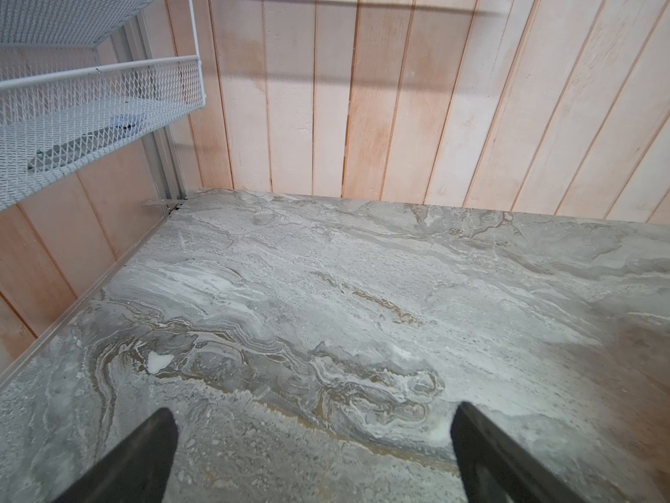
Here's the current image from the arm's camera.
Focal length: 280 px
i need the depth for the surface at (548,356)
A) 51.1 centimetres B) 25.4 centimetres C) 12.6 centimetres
B)
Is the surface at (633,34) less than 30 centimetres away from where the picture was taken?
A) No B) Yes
A)
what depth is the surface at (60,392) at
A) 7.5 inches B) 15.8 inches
A)
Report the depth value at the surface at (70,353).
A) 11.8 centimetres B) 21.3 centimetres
B)
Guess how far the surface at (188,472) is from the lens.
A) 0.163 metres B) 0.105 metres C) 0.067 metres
A)
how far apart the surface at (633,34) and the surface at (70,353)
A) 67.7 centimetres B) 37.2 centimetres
A)
